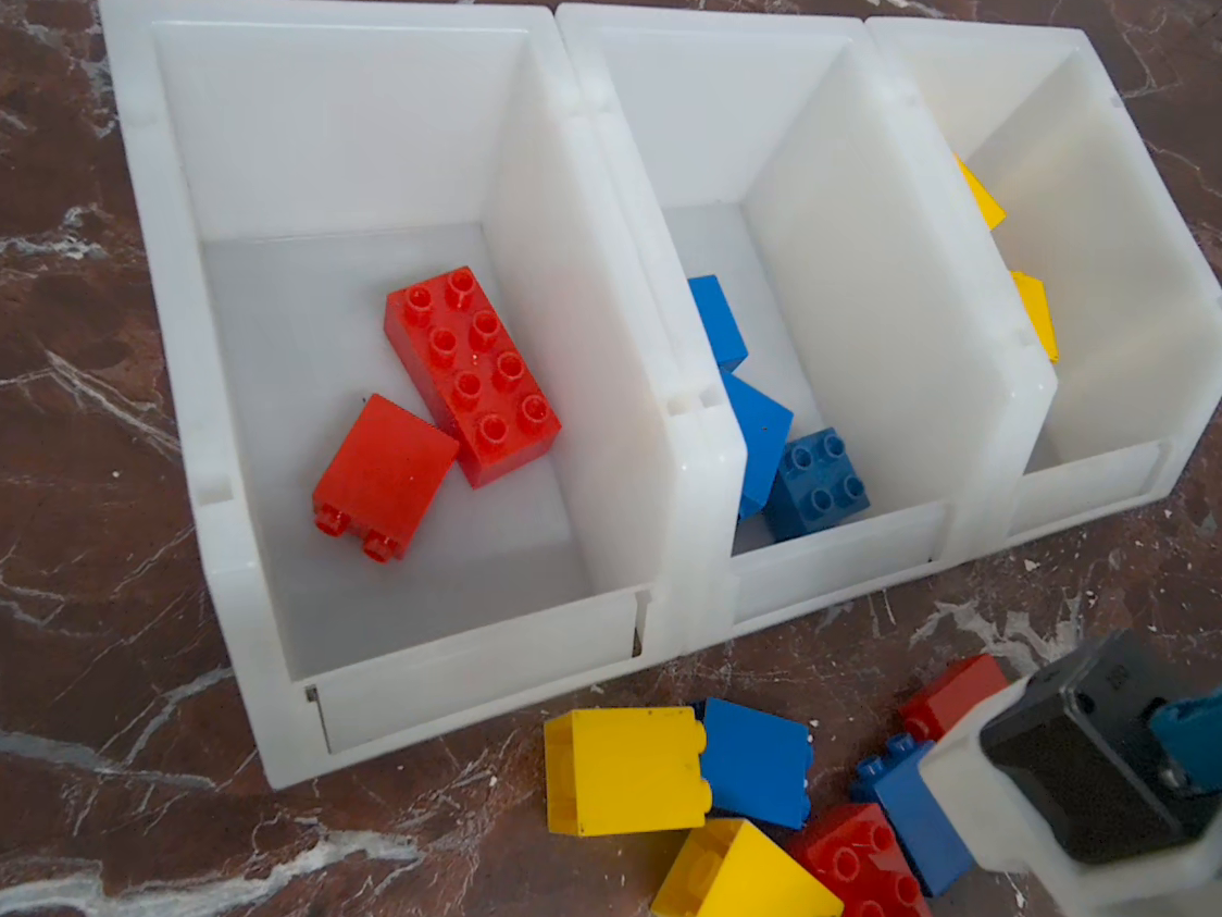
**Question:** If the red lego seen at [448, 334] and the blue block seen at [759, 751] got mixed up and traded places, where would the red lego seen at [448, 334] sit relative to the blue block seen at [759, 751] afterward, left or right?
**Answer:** right

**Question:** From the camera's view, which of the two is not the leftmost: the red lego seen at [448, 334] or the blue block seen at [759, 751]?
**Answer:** the blue block

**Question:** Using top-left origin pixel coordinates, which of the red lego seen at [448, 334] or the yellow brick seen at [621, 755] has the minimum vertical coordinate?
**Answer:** the red lego

